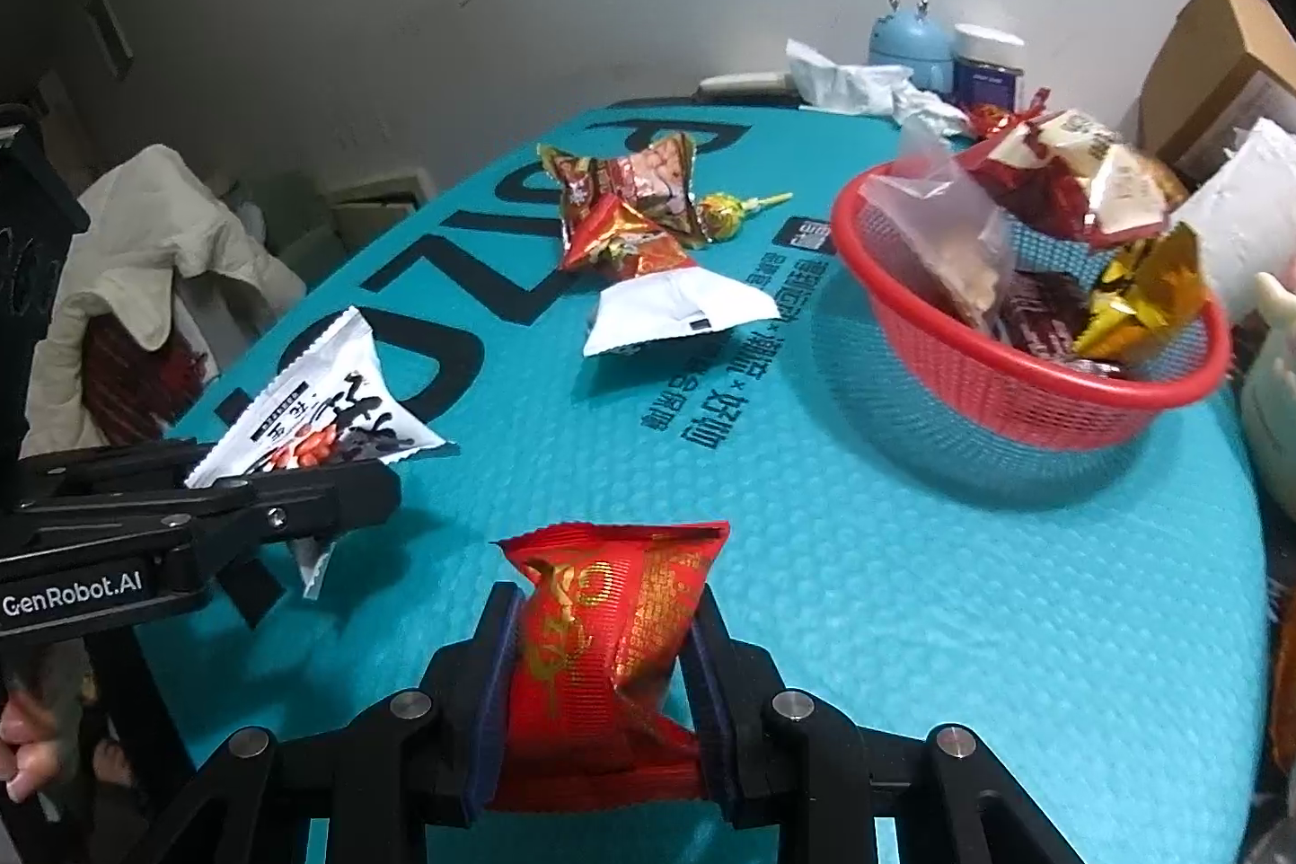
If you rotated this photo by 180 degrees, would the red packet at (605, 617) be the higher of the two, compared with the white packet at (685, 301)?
yes
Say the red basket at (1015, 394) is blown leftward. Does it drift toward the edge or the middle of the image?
the middle
